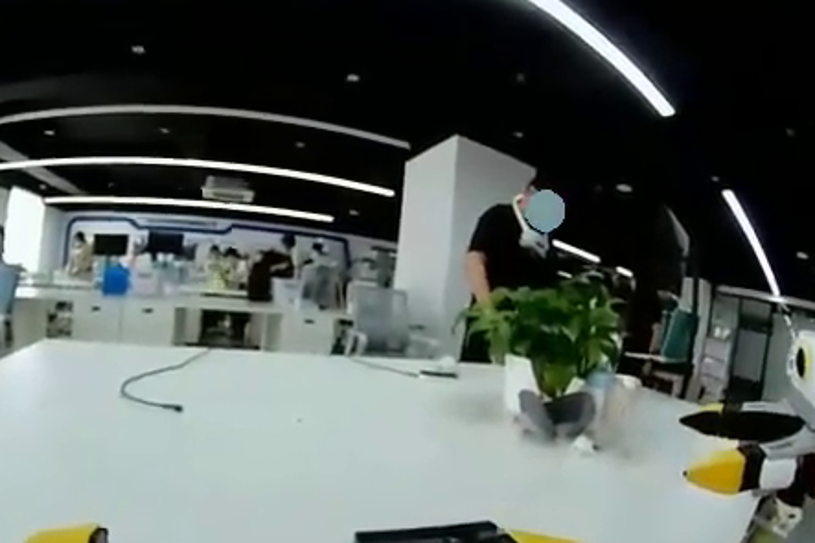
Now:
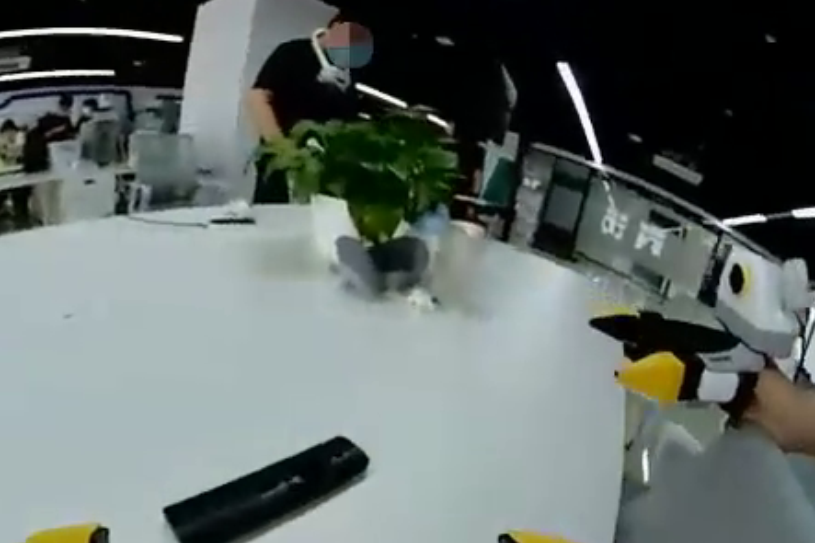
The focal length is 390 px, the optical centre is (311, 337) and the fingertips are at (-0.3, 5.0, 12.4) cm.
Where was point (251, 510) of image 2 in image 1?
out of view
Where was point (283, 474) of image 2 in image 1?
[442, 533]
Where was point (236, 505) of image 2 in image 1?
[405, 542]
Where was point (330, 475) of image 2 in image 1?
[476, 541]
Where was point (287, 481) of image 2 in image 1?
[445, 537]
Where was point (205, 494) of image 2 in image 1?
[385, 531]
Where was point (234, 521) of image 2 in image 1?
out of view
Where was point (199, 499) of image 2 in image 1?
[380, 533]
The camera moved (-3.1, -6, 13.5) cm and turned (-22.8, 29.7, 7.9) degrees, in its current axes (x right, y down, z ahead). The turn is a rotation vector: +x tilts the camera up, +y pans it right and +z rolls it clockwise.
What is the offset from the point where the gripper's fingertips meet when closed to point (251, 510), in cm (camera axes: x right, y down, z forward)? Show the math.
Same point in image 1: out of view, so can't triangulate
Estimated depth ≈ 22.5 cm
Right of the camera ≈ -3.8 cm
Down from the camera ≈ 10.8 cm
From the fingertips = (right, down, depth) - fingertips = (-3.8, 10.8, 22.5) - (-0.3, 5.0, 12.4) = (-3.5, 5.8, 10.1) cm
Between the fingers? no
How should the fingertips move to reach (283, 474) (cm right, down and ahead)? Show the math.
Same point in image 1: (442, 533)
Lens distortion: too large to triangulate
Estimated depth ≈ 25.6 cm
Right of the camera ≈ -1.9 cm
Down from the camera ≈ 9.4 cm
From the fingertips = (right, down, depth) - fingertips = (-1.9, 9.4, 25.6) - (-0.3, 5.0, 12.4) = (-1.6, 4.4, 13.2) cm
Between the fingers? no
